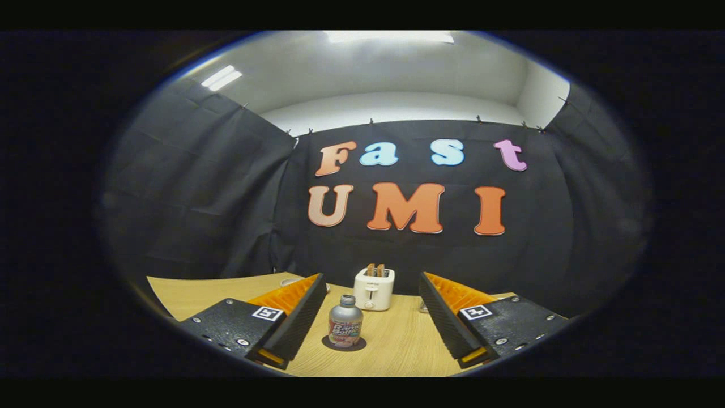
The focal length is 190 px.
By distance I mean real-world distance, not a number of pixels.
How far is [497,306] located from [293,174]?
4.870ft

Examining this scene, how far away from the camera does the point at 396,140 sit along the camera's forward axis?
3.767ft

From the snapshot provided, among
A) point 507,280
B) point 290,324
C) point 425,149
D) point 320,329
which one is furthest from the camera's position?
point 425,149

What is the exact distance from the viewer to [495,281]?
2.451ft

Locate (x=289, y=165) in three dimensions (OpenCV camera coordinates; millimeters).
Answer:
(-642, -430, 1369)

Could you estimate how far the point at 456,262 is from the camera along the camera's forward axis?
33.69 inches

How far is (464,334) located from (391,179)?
1.078 meters

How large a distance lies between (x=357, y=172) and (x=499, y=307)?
1.190 meters

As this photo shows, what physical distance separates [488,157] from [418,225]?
642 millimetres

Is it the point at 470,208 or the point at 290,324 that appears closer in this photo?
the point at 290,324

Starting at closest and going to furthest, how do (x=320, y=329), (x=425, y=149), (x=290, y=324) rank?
(x=290, y=324)
(x=320, y=329)
(x=425, y=149)

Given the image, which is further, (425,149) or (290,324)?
(425,149)

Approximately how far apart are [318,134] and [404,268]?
1369 millimetres

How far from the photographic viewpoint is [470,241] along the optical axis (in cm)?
85.3

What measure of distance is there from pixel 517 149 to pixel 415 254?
3.319 ft

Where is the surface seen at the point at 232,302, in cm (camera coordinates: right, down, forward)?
(-7.3, 5.6, 6.8)

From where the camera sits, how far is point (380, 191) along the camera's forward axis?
110.0cm

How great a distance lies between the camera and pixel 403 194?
1.044 m

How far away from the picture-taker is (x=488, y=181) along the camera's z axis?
0.878m

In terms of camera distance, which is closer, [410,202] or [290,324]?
[290,324]

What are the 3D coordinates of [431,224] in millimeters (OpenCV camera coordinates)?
(340, 78, 951)

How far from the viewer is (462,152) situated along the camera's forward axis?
967 mm

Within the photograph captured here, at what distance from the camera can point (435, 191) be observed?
979mm
